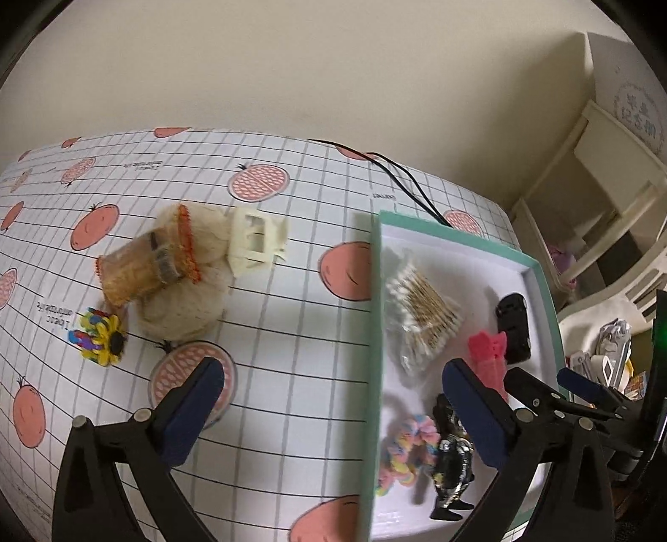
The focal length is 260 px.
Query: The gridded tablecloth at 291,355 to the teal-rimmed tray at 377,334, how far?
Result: Around 6.1 centimeters.
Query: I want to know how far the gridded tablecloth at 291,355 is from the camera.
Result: Around 17.2 centimeters.
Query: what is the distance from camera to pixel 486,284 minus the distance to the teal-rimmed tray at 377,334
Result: Around 7.8 centimeters.
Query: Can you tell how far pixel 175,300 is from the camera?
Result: Around 14.2 centimeters.
